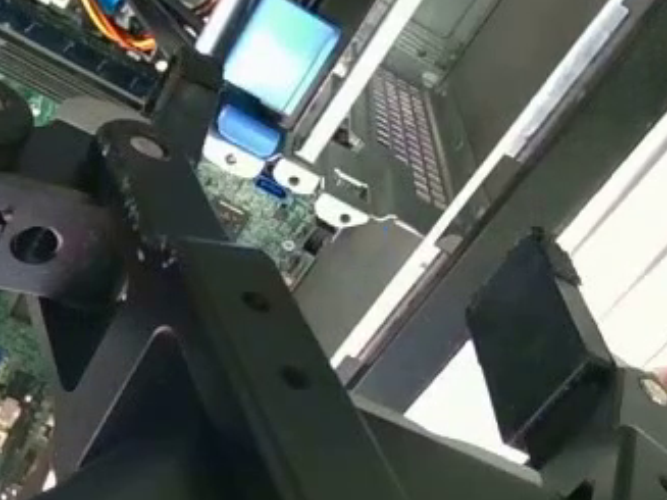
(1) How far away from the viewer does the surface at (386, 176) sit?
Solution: Around 24.6 centimeters.
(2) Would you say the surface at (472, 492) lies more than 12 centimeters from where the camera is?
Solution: No.
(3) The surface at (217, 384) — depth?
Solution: Around 7.6 centimeters.
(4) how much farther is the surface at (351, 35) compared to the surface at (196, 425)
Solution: Around 12.9 centimeters.
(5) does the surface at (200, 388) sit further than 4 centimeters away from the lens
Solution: Yes.
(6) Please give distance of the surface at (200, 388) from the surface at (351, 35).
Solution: Around 14.5 centimeters.
